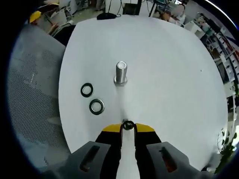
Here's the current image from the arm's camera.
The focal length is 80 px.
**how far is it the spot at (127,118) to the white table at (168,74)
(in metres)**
Approx. 0.176 metres.

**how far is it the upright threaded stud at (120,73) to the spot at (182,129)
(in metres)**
Approx. 0.238 metres.

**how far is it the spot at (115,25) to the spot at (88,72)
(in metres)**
Approx. 0.268 metres.

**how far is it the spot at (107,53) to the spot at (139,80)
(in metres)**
Approx. 0.126 metres.

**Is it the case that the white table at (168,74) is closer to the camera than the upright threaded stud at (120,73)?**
No.

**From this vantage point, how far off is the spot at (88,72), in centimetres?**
Approx. 19.2 centimetres.

